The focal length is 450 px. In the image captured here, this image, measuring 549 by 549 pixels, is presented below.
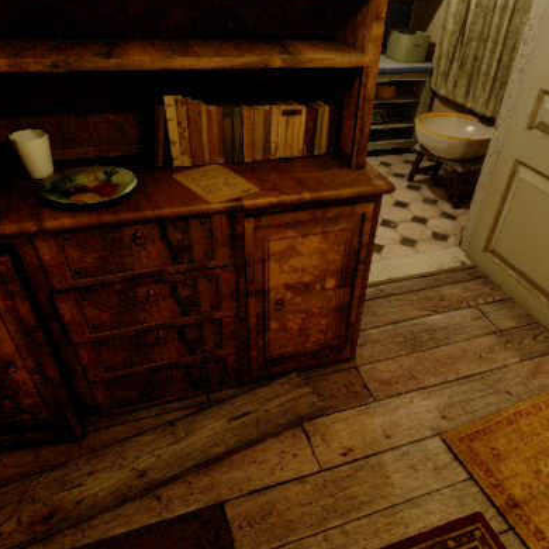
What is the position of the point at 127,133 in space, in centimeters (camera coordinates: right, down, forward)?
(-56, -53, 188)

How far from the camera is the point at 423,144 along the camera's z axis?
3.74m

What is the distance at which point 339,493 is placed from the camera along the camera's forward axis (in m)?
1.67

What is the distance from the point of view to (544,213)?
2395mm

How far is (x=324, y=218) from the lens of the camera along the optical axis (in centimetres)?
176

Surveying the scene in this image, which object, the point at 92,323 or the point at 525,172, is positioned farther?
the point at 525,172

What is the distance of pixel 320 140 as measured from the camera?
1932 mm

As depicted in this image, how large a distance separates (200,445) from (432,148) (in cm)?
296

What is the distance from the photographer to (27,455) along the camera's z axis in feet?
6.03

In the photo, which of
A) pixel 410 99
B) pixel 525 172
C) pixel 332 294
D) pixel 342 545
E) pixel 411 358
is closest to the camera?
pixel 342 545

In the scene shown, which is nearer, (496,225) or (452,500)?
(452,500)

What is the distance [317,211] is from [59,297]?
37.4 inches

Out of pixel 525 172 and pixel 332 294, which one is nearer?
pixel 332 294

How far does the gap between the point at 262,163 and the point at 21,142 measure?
82 cm

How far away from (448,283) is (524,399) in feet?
3.19

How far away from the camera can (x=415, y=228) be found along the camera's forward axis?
3458 millimetres

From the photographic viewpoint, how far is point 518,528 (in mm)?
1521

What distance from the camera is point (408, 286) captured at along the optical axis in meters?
2.83

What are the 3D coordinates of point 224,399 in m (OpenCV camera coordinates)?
(-0.23, 0.59, 2.07)

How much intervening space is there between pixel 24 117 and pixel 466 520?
219 cm

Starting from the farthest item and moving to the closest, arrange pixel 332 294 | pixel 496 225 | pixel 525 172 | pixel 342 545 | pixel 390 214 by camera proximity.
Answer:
pixel 390 214 > pixel 496 225 > pixel 525 172 > pixel 332 294 > pixel 342 545

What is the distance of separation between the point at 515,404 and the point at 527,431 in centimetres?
15

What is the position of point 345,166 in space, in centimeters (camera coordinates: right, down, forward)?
(30, -43, 187)
